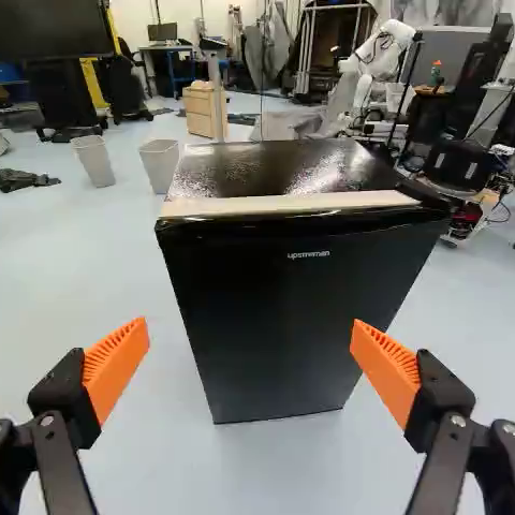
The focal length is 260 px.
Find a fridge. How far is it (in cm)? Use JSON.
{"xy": [296, 307], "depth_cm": 51.7}
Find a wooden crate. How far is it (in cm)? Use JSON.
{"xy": [206, 111], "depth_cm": 327.0}
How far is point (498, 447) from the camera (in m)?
0.094
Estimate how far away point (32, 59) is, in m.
2.855
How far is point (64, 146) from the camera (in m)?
3.353
